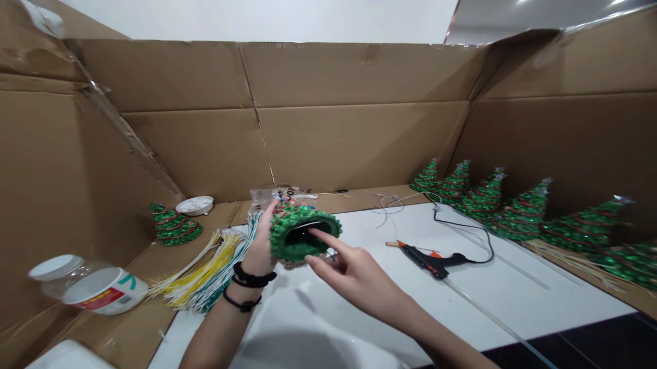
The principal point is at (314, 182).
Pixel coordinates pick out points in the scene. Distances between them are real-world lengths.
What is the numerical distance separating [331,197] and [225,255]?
0.44m

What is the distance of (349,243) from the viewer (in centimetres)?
45.8

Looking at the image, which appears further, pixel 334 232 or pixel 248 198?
pixel 248 198

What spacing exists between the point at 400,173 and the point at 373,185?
13.7 centimetres

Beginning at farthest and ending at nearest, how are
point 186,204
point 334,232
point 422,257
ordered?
point 186,204, point 422,257, point 334,232

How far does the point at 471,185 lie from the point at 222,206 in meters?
1.03

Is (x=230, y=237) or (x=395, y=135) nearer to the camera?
(x=230, y=237)

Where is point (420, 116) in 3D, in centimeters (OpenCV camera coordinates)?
(39.1, -32.4, 59.3)

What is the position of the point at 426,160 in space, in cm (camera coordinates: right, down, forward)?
(50.4, -13.3, 72.3)

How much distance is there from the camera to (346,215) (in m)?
0.57

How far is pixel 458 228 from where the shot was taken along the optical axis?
1.631 ft

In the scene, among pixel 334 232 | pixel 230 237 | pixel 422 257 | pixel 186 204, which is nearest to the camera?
pixel 334 232

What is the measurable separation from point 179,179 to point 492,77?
1.12m

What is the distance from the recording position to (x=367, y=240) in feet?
1.52

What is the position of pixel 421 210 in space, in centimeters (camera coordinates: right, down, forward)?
(39.4, 13.3, 58.8)

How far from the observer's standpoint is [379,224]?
525mm

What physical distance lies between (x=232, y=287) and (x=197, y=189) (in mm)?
524

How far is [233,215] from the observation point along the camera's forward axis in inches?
23.29

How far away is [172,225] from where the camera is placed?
44.3 cm

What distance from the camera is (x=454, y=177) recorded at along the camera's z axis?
0.58m

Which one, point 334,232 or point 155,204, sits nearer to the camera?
point 334,232

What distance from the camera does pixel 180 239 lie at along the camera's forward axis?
46.2 centimetres

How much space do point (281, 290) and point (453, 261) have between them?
1.335ft
